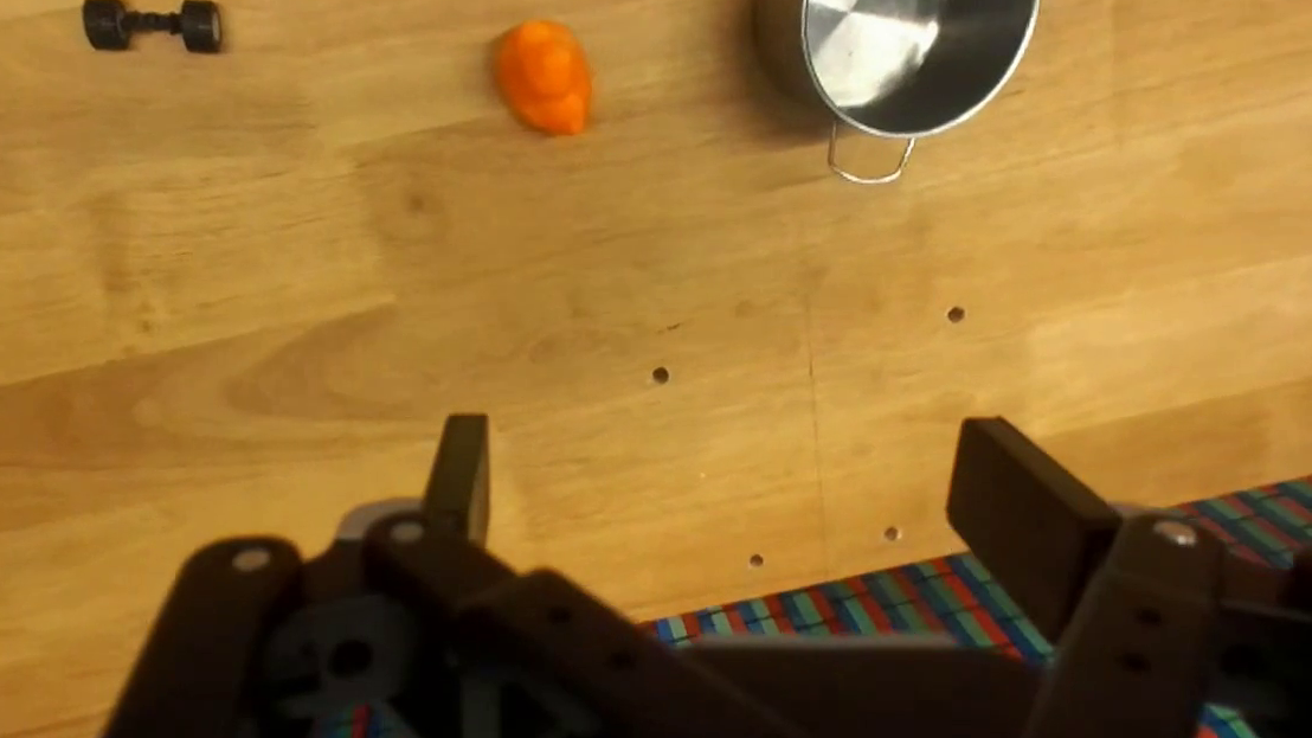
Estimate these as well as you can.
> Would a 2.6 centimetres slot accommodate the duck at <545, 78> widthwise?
no
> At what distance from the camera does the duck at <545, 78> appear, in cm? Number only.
35.3
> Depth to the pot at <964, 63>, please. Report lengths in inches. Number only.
14.6
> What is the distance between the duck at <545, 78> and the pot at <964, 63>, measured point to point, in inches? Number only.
7.1
